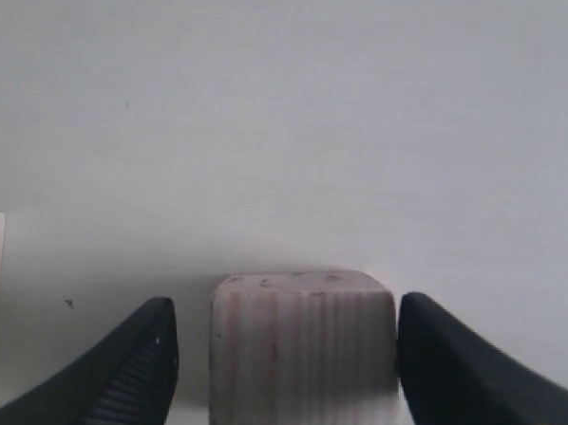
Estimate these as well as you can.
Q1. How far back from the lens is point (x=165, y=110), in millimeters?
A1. roughly 175 millimeters

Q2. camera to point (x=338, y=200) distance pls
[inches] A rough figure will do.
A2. roughly 7 inches

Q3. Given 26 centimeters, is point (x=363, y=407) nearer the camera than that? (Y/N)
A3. Y

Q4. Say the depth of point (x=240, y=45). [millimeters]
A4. roughly 176 millimeters

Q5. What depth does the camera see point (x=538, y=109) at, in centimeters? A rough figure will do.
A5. roughly 17 centimeters

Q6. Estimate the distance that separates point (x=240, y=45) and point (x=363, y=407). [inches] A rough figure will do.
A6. roughly 5 inches

